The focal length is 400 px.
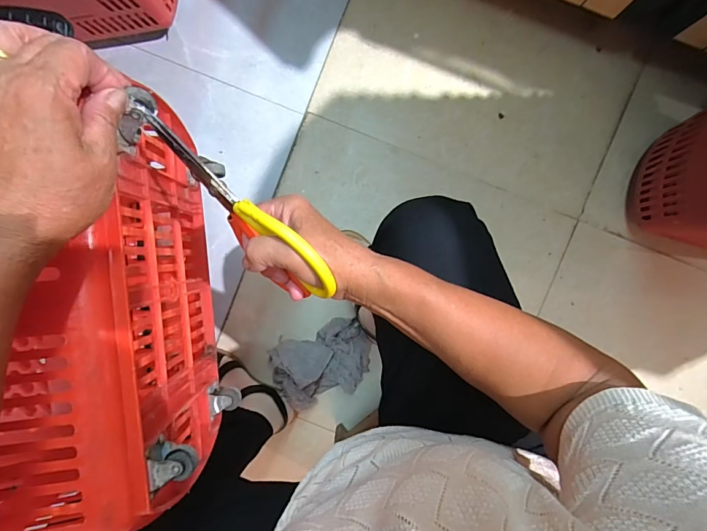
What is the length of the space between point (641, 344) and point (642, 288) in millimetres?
119

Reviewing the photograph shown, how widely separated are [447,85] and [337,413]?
2.332 ft

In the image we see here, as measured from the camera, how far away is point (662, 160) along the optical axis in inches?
27.53

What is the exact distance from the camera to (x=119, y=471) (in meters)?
0.277

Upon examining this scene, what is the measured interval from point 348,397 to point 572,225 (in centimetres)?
58.2

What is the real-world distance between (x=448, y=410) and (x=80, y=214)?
386 millimetres

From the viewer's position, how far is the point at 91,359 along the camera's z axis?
10.62 inches

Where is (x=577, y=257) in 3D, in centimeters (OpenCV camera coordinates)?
(45.9, -1.7, 81.7)

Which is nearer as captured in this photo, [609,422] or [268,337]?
[609,422]

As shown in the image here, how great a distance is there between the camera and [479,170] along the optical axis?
82.1cm

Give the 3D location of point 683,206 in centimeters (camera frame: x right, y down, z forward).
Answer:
(52.8, -9.5, 63.8)

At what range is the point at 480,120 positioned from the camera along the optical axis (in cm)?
80.7

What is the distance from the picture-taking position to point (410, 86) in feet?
2.670

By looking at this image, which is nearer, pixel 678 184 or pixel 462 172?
pixel 678 184

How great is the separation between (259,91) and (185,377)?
639 millimetres

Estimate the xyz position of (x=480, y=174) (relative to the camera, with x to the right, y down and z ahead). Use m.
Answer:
(0.261, -0.188, 0.821)

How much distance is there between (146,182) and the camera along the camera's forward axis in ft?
1.104

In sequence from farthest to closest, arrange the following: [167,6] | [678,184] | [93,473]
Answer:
[167,6] > [678,184] > [93,473]

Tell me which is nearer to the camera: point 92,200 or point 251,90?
point 92,200

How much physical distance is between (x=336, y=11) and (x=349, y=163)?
30.4 cm

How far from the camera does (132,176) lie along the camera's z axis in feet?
1.044

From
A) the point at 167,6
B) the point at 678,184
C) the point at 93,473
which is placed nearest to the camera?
the point at 93,473

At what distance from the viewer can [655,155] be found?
729mm
